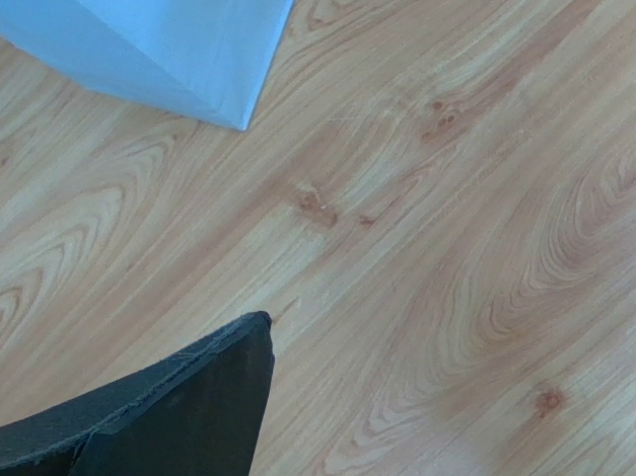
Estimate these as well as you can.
From the lens, point (32,211) is about 44 cm away.
From where the picture was taken, point (159,95) is about 39 cm away.
Between point (618,237) and point (420,84), the lens is nearest to point (618,237).
Given point (111,29) and point (228,216), the farther one from the lens is point (228,216).
The z-distance from the camera to point (537,309) is 34 cm.
distance from point (618,237) to point (111,29) is roughly 26 cm
